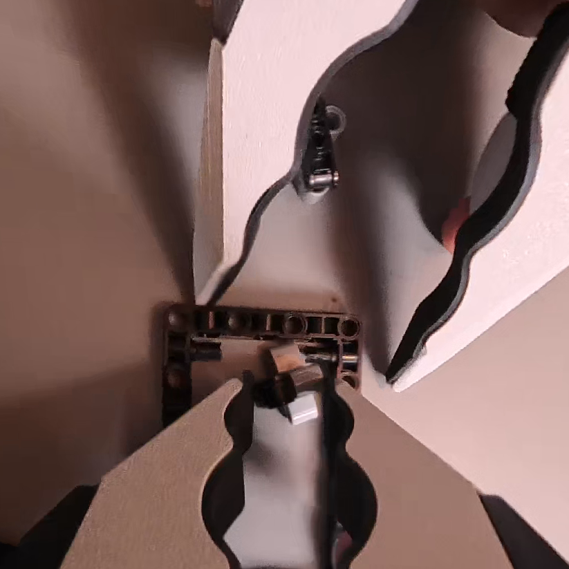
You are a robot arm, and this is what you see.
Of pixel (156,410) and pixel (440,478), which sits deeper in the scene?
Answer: Pixel (156,410)
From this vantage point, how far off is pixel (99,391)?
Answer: 15.3 cm
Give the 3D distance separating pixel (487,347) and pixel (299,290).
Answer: 6.3 cm
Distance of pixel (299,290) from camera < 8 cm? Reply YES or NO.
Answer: NO
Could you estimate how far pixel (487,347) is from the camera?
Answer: 17.7 cm
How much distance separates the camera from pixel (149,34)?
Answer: 17.7 cm
